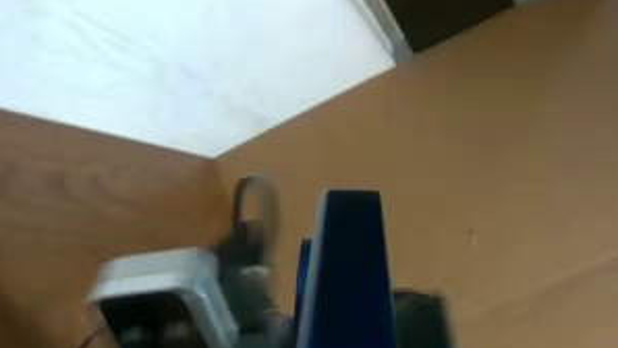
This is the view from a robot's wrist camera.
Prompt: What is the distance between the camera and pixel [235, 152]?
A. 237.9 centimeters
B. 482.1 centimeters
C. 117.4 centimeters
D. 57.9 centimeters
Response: C.

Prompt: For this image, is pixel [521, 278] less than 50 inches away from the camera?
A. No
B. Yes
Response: B.

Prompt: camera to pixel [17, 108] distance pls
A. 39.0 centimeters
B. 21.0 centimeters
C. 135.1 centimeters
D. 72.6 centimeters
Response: D.

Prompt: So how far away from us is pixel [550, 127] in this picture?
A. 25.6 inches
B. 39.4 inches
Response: B.

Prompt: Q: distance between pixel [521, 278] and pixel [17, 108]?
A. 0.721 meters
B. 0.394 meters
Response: A.

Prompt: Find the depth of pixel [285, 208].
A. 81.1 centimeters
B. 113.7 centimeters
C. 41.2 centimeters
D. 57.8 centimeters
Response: B.

